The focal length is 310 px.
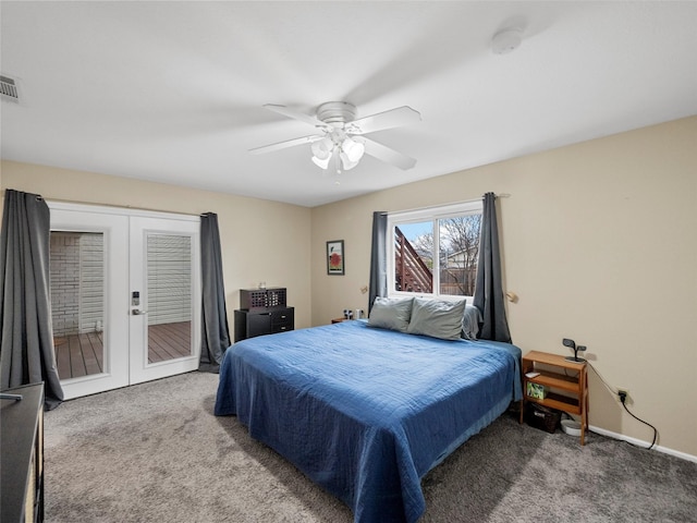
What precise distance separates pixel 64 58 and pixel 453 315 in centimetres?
331

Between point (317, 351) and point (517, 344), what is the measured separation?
1.99 m

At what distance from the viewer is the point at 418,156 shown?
3.01 m

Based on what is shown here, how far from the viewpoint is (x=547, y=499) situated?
6.02ft

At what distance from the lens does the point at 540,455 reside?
225cm

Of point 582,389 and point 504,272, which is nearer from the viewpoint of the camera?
point 582,389

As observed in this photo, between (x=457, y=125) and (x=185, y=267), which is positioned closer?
(x=457, y=125)

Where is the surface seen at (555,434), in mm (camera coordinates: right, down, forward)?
(1726, 1436, 2555)

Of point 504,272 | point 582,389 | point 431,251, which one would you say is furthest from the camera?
point 431,251

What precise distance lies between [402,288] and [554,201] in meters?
2.06

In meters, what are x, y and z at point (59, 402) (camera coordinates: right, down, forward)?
(-2.91, 1.42, 3.09)

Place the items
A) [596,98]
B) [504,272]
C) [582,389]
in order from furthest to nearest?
1. [504,272]
2. [582,389]
3. [596,98]

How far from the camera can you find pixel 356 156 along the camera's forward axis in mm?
2064

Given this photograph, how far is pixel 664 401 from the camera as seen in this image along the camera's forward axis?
229cm

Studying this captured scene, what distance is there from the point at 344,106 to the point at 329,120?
140 millimetres

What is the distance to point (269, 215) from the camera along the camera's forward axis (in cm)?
498

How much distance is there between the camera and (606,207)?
2.56m

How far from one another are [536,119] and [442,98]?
0.82 meters

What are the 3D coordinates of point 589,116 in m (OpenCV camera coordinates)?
(1.73, -1.04, 2.20)

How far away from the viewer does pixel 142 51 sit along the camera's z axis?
4.97ft

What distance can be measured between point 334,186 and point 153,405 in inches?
126

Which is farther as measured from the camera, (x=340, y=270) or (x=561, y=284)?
(x=340, y=270)

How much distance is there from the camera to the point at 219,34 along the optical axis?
55.1 inches
